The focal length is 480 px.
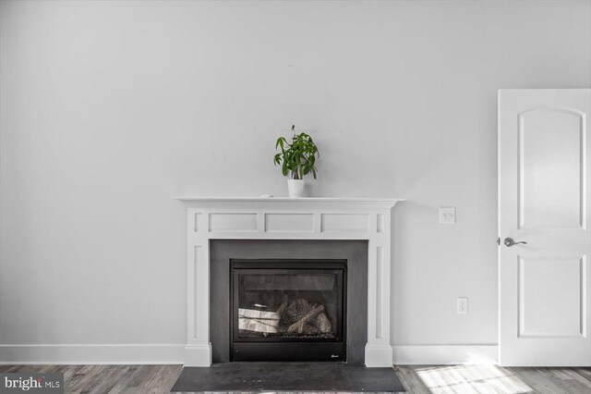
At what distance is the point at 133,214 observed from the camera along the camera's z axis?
343 centimetres

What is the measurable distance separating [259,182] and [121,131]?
41.4 inches

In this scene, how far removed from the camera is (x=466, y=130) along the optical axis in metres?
3.47

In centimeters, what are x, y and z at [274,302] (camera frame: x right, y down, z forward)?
(-15, 76, 343)

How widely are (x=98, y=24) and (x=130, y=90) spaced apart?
0.53 metres

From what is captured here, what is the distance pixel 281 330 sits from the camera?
3434 mm

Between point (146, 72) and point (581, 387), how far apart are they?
3583mm

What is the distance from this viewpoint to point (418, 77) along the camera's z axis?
3.46 m

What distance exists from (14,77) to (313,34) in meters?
2.17

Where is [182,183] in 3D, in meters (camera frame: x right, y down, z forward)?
(-0.81, -0.10, 3.44)

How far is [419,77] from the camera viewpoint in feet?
11.3

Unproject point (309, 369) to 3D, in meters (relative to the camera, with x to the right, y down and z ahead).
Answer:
(0.10, 1.17, 3.25)

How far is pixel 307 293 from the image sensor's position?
135 inches

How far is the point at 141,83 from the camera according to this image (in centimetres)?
343

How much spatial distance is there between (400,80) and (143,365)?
275 cm

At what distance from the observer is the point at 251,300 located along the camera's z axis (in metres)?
3.42

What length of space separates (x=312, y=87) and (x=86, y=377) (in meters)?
2.51

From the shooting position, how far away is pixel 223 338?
3379 millimetres
